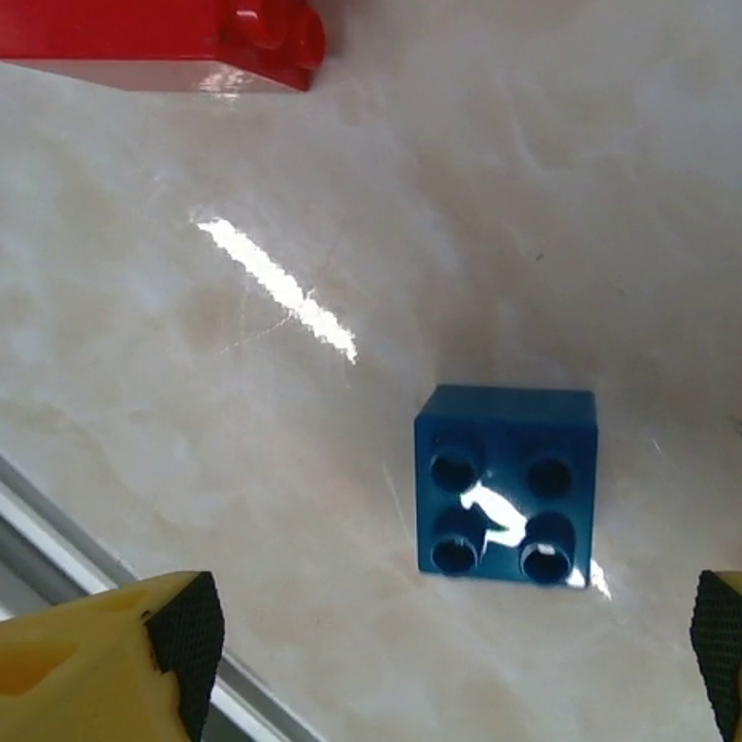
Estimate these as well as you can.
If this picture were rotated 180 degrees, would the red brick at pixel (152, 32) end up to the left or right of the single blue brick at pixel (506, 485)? right
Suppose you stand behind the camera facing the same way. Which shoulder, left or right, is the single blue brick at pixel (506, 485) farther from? left
